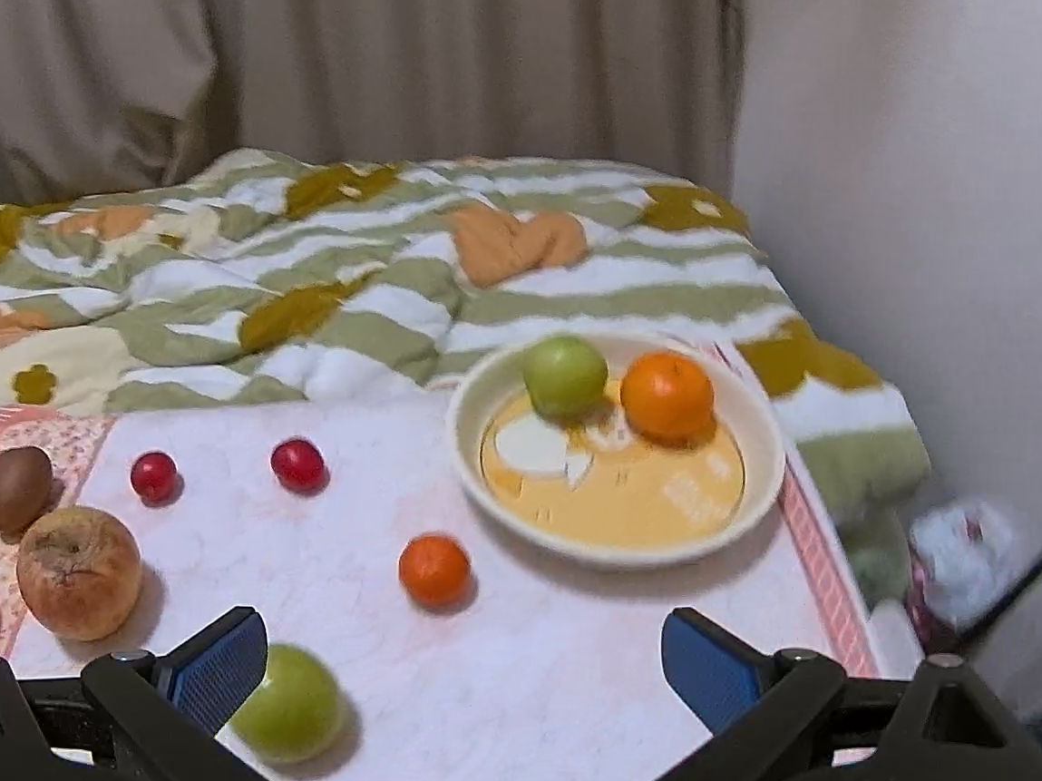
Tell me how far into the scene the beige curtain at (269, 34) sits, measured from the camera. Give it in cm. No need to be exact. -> 120
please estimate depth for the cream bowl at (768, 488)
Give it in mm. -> 343
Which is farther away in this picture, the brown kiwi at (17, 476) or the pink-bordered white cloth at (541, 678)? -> brown kiwi
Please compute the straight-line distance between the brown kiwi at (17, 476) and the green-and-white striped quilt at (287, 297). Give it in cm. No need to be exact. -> 56
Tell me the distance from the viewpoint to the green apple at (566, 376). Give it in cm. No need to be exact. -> 41
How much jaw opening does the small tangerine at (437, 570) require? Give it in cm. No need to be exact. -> 4
